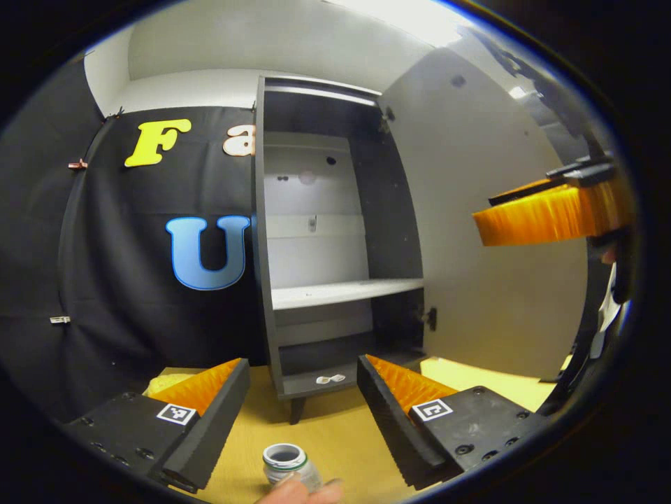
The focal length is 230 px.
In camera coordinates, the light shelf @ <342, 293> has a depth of 41.3cm.
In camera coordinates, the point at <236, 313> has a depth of 73.6cm.
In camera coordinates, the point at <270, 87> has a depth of 42.3cm.
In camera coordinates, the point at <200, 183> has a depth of 74.6cm.
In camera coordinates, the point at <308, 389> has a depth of 36.0cm.
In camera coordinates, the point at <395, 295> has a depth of 60.6cm.
